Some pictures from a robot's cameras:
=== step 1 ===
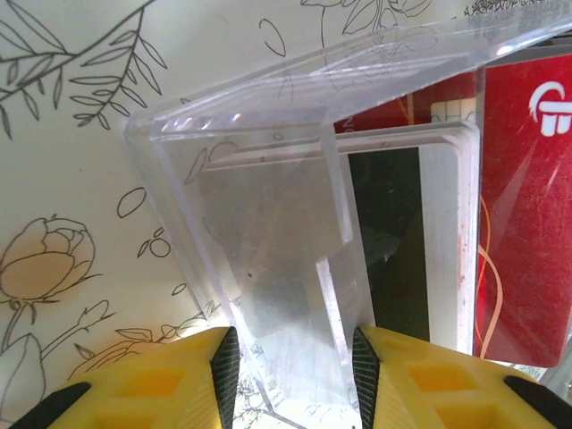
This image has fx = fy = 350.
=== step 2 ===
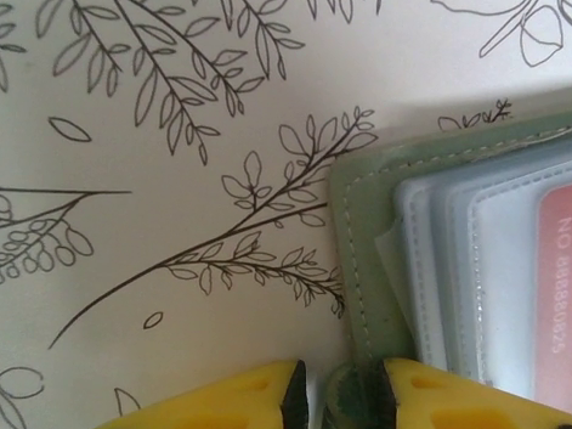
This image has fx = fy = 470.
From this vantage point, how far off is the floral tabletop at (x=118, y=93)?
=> 7 cm
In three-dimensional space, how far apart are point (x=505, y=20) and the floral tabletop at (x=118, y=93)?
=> 6 cm
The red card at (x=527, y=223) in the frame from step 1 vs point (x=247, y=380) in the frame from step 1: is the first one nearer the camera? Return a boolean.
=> True
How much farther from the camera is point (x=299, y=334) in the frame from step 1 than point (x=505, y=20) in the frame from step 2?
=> 2 cm
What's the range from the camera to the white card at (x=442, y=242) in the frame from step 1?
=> 7 cm
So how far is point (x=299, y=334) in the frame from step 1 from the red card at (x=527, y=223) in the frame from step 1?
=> 6 cm
